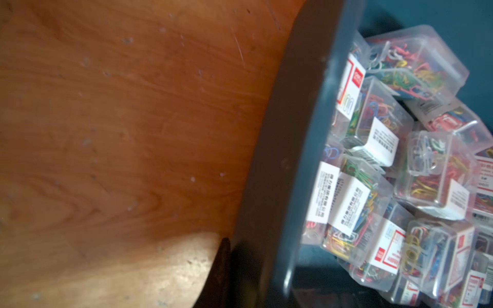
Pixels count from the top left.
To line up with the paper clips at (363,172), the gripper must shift right.
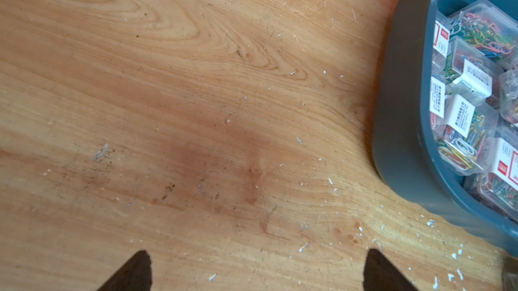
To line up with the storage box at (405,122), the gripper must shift right.
